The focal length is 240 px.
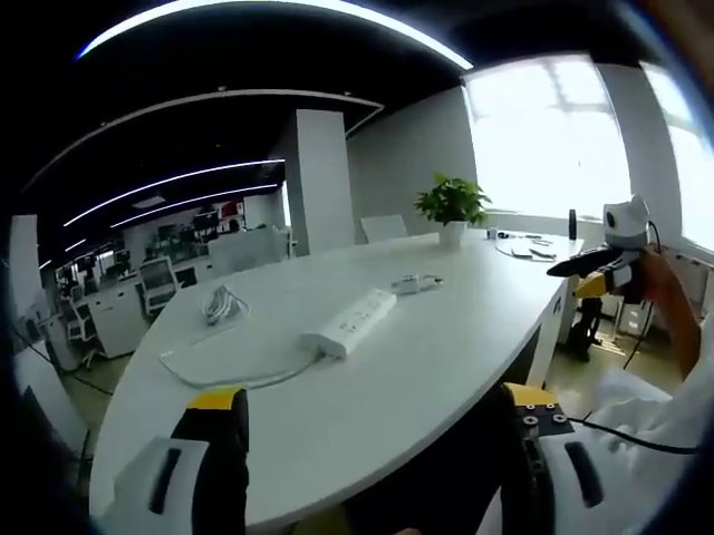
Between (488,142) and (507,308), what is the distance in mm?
2482

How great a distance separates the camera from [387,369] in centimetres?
28.6

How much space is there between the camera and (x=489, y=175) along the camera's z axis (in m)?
2.149

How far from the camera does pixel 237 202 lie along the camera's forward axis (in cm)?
483.7

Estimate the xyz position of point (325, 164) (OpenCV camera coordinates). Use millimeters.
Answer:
(-572, -1582, 2893)

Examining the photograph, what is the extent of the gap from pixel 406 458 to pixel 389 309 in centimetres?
30.5

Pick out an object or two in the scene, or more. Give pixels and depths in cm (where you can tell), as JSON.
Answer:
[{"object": "bright window", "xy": [548, 134]}, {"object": "potted plant", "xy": [452, 206], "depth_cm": 98.1}]

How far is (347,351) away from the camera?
316mm

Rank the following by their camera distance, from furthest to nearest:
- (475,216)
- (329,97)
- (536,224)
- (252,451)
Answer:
(329,97), (536,224), (475,216), (252,451)

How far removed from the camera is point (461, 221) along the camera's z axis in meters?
1.010

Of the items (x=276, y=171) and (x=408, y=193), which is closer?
(x=408, y=193)

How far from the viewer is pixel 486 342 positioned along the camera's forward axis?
1.002 ft

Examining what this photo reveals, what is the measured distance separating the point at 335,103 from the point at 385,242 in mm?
2589

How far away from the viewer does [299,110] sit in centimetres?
249.0

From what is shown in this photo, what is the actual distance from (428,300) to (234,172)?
19.390 feet

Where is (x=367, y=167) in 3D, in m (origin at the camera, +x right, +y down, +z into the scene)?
(0.005, -1.895, 3.634)

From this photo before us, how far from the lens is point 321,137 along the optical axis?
2766mm

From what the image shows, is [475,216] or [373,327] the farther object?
[475,216]
